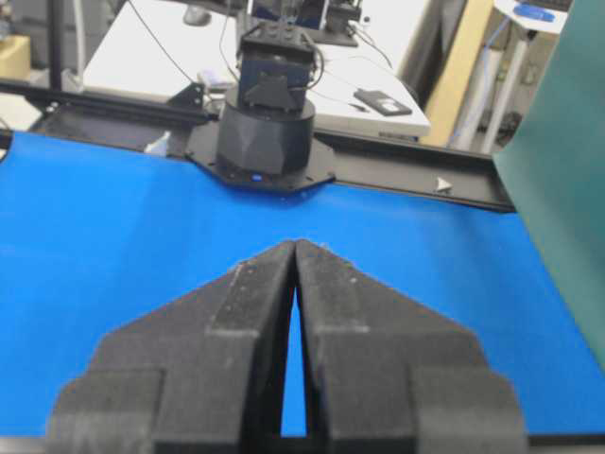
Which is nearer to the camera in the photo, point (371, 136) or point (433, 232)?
point (433, 232)

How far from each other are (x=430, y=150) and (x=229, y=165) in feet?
1.110

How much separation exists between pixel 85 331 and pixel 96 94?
0.508m

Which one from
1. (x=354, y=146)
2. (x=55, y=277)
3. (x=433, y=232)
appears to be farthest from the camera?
(x=354, y=146)

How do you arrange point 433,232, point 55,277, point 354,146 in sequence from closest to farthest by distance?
1. point 55,277
2. point 433,232
3. point 354,146

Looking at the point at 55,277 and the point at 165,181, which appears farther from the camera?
the point at 165,181

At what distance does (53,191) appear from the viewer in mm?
695

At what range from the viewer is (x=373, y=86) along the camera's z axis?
1253mm

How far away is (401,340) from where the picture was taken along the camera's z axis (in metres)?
0.081

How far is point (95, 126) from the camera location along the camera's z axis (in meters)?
0.866

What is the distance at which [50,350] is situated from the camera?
490 millimetres

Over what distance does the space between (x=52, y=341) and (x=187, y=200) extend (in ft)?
0.883

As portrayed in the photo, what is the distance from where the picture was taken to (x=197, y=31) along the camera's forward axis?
1382 mm

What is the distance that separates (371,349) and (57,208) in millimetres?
648

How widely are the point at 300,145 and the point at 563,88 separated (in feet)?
0.977

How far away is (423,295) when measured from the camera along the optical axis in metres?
0.636

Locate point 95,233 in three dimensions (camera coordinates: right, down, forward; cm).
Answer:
(-21.1, -0.3, 63.9)

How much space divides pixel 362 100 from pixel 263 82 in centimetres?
53.0

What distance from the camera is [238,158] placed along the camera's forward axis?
743mm

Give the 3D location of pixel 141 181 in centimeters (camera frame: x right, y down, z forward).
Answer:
(-19.1, -6.6, 74.5)

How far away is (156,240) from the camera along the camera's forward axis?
2.113 ft

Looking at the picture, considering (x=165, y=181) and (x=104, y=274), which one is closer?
(x=104, y=274)

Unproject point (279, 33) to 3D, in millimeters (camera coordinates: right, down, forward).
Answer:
(-21, -217, 659)
